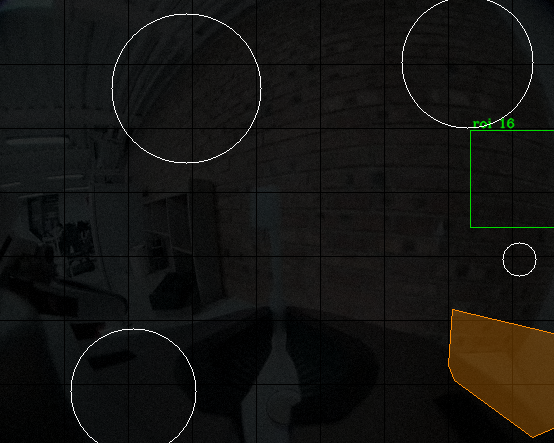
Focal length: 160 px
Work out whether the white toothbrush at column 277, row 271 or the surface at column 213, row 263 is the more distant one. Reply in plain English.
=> Probably the surface at column 213, row 263.
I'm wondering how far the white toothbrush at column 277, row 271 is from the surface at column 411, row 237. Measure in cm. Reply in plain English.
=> 40.9 cm or so.
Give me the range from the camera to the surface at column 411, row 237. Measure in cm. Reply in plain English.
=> Its depth is about 32.7 cm.
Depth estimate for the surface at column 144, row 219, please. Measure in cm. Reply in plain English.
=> About 105.8 cm.
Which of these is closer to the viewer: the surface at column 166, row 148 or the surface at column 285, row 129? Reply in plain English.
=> The surface at column 285, row 129 is closer to the camera.
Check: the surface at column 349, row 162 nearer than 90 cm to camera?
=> Yes
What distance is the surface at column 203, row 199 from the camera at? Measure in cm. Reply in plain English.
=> I'd estimate 66.8 cm.
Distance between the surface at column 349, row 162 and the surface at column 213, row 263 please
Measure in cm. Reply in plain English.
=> Estimated: 70.3 cm.
